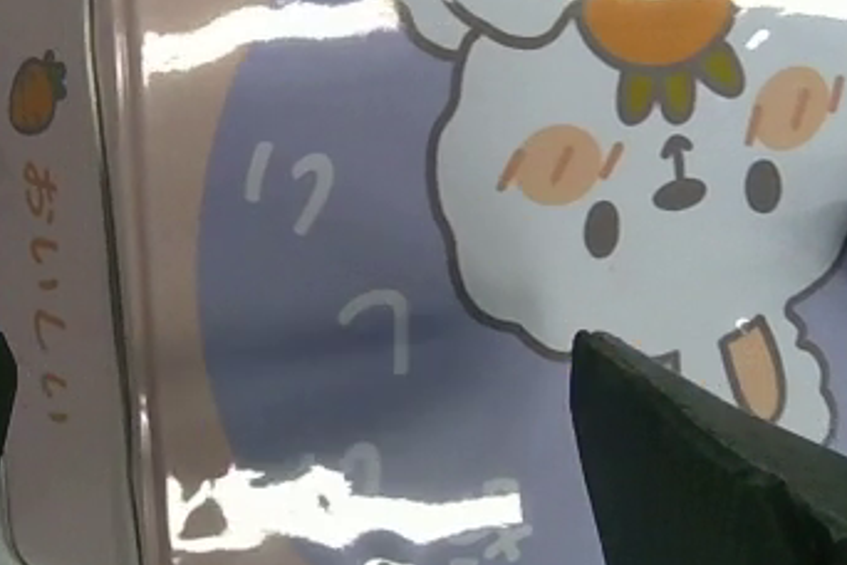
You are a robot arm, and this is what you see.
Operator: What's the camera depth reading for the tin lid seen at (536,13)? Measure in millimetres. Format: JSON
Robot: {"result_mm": 148}
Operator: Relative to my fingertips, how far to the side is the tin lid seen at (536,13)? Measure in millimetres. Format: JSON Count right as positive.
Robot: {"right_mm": 39}
